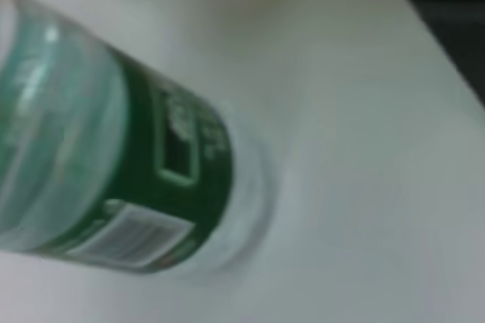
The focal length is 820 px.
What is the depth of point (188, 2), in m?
0.30
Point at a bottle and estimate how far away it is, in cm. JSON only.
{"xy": [40, 145], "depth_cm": 17.6}
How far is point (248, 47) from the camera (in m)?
0.29
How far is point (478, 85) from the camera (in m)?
0.19
